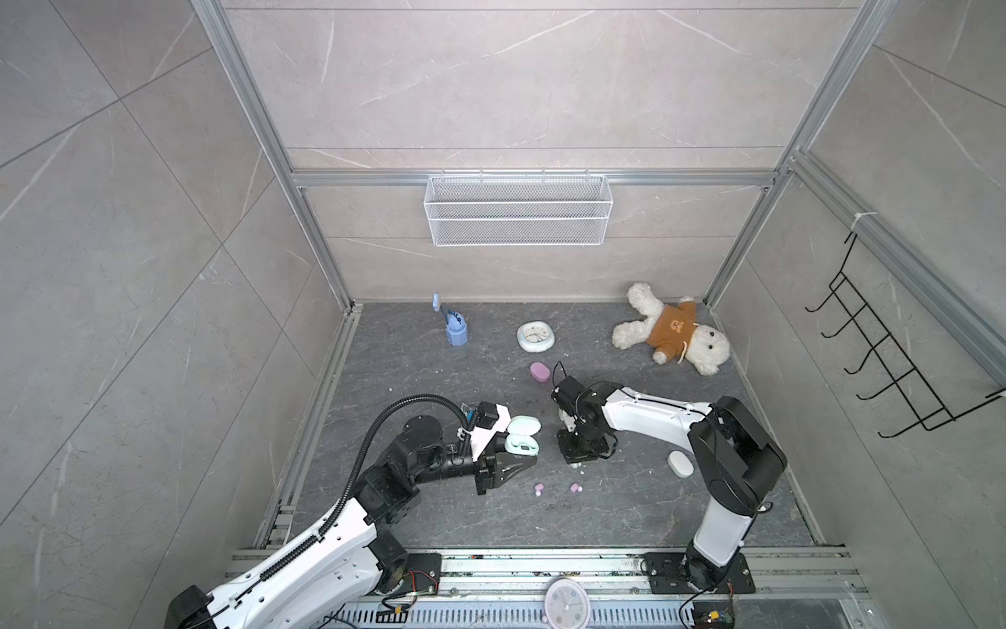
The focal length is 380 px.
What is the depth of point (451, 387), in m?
1.030
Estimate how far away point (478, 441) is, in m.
0.619
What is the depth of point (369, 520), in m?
0.511
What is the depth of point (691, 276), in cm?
120.6
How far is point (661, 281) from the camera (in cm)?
122.4
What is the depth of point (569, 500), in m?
0.843
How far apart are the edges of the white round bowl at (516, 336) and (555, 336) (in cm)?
11.1
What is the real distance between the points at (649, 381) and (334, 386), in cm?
86.3
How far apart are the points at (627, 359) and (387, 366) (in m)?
0.680
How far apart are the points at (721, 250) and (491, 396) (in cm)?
80.0
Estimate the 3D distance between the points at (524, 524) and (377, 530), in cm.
37.8
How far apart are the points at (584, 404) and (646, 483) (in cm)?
32.7
